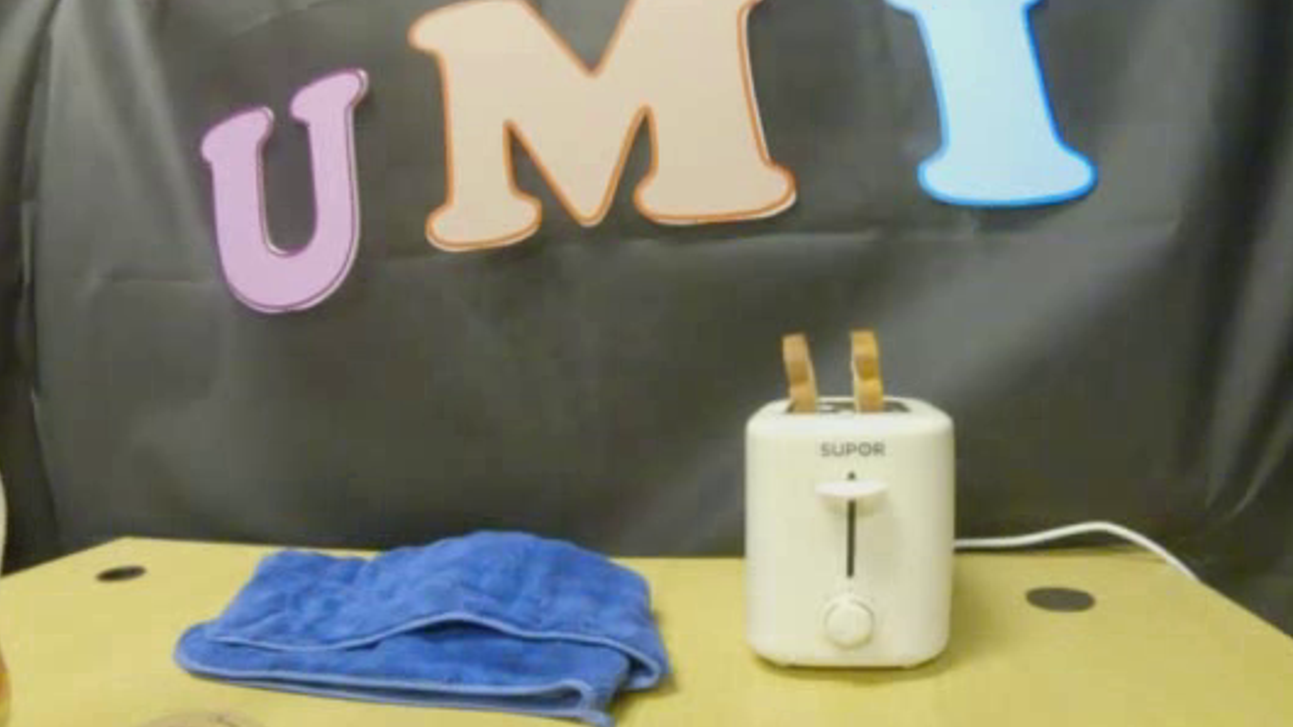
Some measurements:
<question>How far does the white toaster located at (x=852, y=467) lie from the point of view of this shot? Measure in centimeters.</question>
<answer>39.6 cm or so.</answer>
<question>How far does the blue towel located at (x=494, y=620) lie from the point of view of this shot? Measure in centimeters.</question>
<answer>44.5 cm or so.</answer>
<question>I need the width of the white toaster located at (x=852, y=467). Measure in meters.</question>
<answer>0.116 m wide.</answer>
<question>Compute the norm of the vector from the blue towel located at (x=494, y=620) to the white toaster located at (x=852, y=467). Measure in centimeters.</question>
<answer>roughly 22.5 cm</answer>
